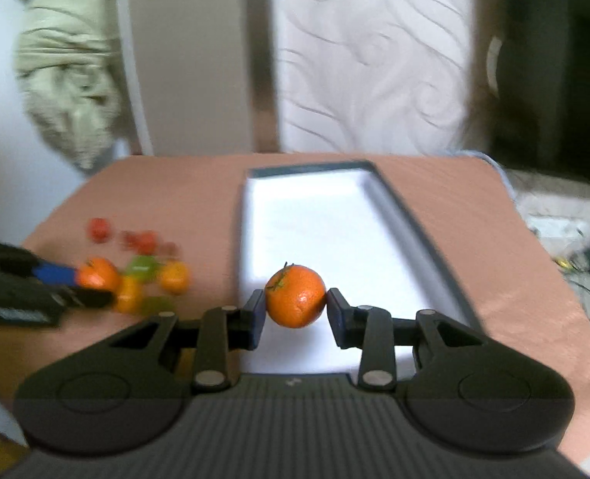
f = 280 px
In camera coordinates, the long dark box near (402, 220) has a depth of 306 mm.
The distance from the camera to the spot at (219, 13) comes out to 403 mm.
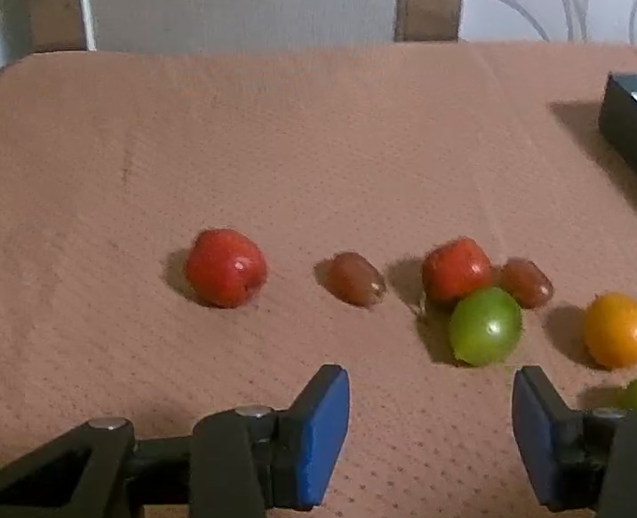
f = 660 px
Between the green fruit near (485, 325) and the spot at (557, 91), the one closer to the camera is the green fruit near (485, 325).
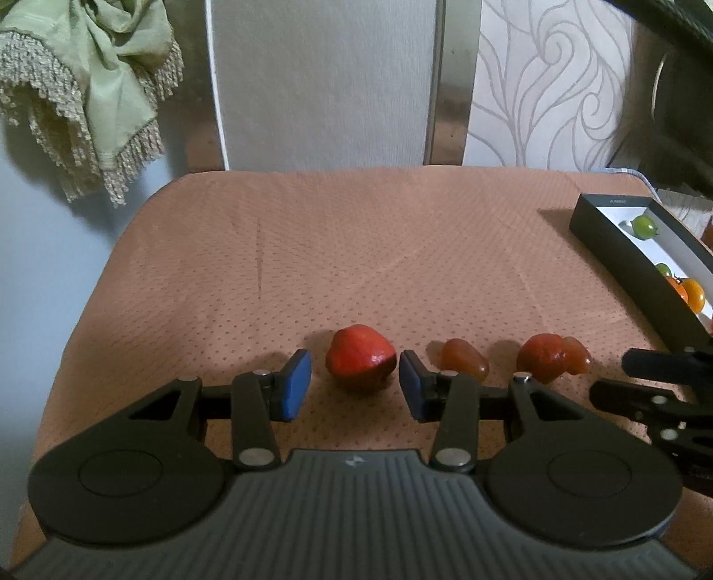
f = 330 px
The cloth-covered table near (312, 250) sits 259 mm from the camera.
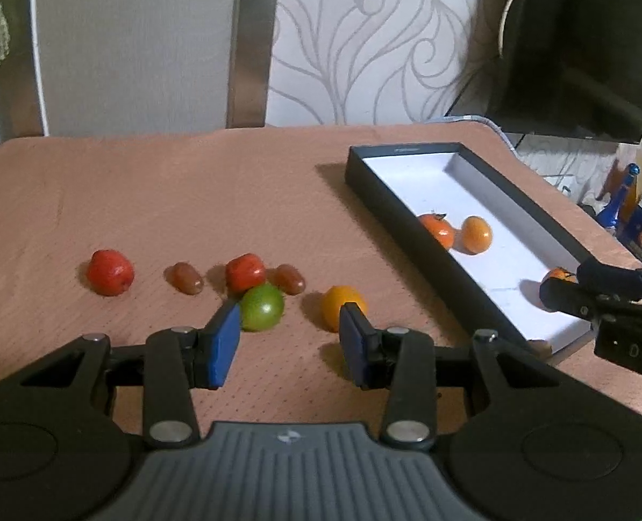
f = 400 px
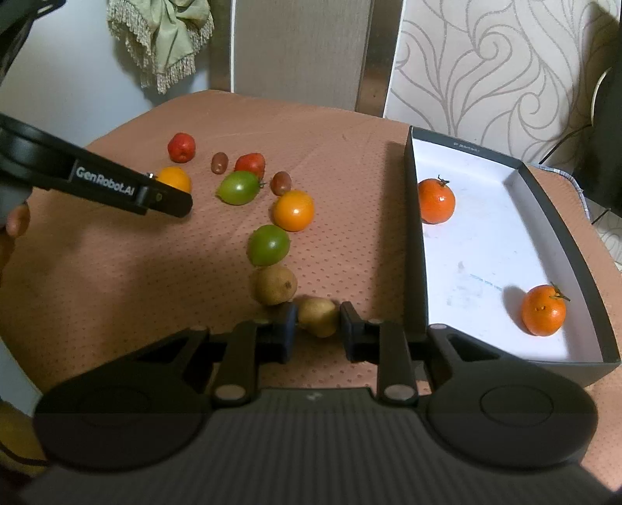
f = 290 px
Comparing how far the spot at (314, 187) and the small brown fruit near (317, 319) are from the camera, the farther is the spot at (314, 187).
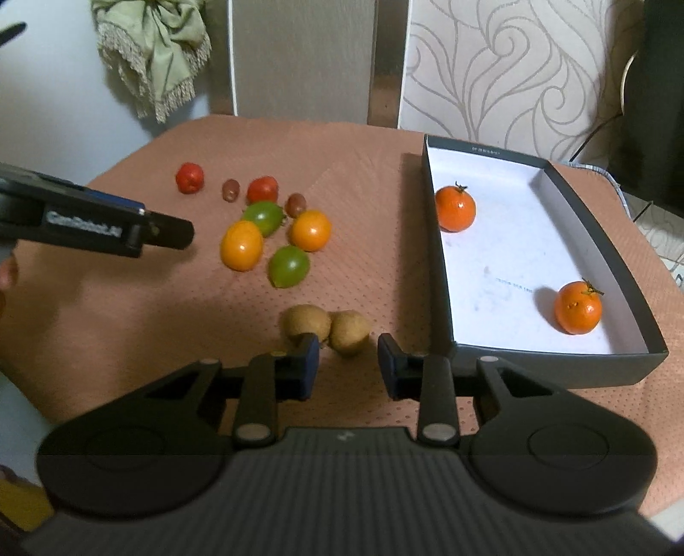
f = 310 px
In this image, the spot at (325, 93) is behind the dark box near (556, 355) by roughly 399 mm.
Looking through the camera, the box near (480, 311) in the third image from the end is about 284 mm away.
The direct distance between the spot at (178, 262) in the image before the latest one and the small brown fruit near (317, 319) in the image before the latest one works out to 113 mm.
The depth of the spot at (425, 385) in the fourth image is 80 mm.
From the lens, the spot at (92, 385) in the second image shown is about 262 mm away.
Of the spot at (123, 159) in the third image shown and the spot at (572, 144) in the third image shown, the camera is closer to the spot at (123, 159) in the third image shown.
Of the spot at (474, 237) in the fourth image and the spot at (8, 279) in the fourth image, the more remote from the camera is the spot at (474, 237) in the fourth image.
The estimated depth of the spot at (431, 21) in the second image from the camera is 563 mm.
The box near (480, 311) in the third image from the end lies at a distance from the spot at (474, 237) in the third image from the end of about 104 mm.
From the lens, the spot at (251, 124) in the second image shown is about 419 mm away.
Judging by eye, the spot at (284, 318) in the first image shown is 139 mm from the camera.
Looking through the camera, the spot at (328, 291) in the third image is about 226 mm away.
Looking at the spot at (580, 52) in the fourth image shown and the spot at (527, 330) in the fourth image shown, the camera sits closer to the spot at (527, 330) in the fourth image shown.
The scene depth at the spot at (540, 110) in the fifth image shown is 436 mm.
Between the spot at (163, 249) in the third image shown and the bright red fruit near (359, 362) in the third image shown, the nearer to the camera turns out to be the bright red fruit near (359, 362) in the third image shown.
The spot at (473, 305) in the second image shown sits 264 mm from the camera.
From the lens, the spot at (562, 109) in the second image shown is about 439 mm away.
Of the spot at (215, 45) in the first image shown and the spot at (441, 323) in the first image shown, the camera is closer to the spot at (441, 323) in the first image shown.
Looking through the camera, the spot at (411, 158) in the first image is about 505 mm away.
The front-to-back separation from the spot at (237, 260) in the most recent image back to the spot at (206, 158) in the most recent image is 172 mm.
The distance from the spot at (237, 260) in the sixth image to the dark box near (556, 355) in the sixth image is 207 mm.
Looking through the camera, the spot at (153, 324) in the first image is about 80 mm away.
